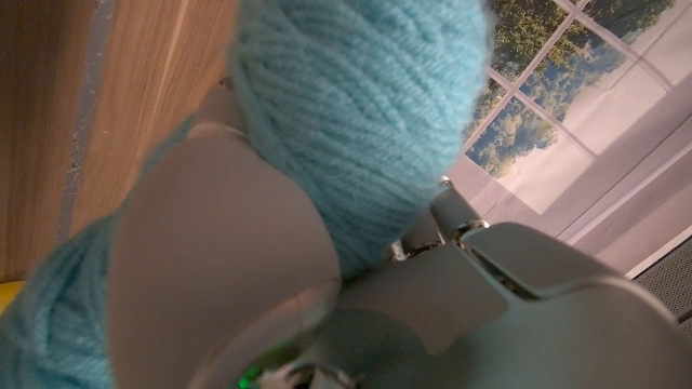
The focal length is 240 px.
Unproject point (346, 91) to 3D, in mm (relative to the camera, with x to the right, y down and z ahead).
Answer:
(2, -28, 67)

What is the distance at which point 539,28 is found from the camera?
40.9 cm

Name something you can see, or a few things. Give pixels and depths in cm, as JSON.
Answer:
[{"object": "yarn ball", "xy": [357, 120], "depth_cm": 6.9}]

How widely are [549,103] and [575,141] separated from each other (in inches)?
3.29

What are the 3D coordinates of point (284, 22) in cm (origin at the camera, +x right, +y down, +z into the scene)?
(-1.6, -4.8, 7.1)

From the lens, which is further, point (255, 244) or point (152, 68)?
point (152, 68)

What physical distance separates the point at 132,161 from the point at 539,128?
73.5 cm

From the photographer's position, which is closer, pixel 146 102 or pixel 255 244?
pixel 255 244

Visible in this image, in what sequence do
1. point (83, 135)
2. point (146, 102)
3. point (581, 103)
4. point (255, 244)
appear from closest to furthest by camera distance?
1. point (255, 244)
2. point (83, 135)
3. point (146, 102)
4. point (581, 103)

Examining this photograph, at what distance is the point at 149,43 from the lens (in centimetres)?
33.1

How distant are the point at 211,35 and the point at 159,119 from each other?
6.36 inches

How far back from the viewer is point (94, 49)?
280 millimetres

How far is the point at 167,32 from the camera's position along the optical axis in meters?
0.34

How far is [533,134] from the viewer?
17.75 inches

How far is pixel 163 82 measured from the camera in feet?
1.27

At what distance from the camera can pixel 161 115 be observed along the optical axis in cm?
41.7

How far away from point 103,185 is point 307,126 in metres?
0.50

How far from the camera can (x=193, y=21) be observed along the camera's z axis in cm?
36.8
